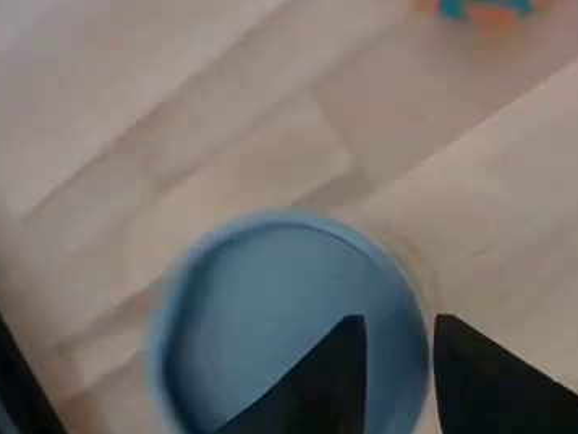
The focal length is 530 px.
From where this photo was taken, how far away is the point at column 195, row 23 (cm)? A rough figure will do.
21cm
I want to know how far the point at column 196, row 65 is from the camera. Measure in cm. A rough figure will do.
21cm
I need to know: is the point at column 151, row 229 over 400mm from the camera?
No
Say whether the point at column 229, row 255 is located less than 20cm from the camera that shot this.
Yes
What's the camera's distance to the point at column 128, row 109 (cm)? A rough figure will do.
22cm
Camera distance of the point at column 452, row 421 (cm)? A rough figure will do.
8cm
